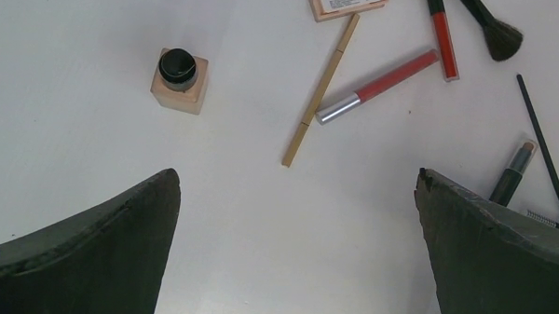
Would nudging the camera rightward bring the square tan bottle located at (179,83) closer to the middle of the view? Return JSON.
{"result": "no"}
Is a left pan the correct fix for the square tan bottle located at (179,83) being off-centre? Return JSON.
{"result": "yes"}
